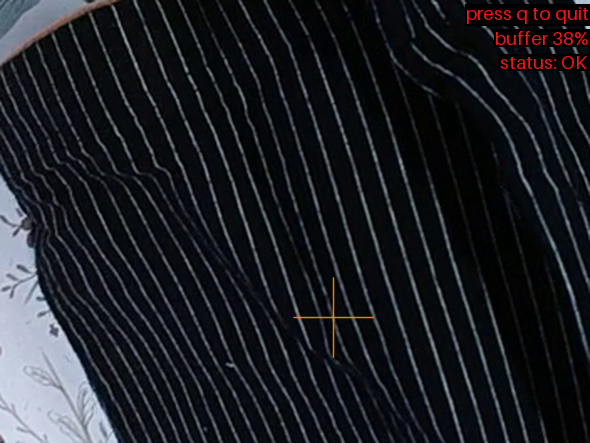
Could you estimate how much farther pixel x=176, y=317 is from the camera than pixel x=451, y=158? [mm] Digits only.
26
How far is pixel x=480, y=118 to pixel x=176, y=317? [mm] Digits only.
99
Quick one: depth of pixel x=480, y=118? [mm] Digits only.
126
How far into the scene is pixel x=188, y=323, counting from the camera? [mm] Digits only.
160
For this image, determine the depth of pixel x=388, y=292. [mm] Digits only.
141
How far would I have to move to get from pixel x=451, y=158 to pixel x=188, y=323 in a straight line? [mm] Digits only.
85
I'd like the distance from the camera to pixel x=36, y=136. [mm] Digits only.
153
